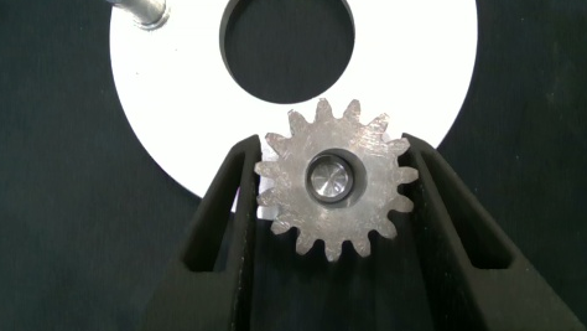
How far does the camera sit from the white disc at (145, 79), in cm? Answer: About 15.3cm.
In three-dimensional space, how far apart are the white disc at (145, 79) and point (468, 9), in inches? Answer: Roughly 4.8in.
